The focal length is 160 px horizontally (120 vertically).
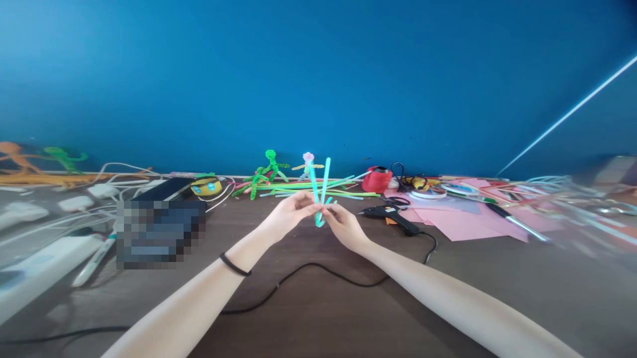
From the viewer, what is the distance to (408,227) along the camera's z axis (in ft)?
1.09

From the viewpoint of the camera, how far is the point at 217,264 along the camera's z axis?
7.55 inches

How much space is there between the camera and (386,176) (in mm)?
428

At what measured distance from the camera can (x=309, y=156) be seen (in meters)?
0.44

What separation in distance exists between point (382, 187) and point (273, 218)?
1.087ft

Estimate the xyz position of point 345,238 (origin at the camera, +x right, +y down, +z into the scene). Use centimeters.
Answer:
(5.7, 13.3, 27.7)

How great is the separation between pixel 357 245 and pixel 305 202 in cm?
13.1

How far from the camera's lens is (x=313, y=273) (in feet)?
0.84

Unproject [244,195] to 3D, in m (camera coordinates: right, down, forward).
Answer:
(-0.187, 0.055, 0.432)

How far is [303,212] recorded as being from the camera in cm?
24.8

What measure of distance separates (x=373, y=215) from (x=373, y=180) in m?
0.13

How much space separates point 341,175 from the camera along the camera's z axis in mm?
1536

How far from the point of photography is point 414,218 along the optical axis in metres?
0.38

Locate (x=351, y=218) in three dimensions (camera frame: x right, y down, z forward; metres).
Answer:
(0.071, 0.093, 0.294)

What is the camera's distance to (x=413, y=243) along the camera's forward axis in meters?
0.32
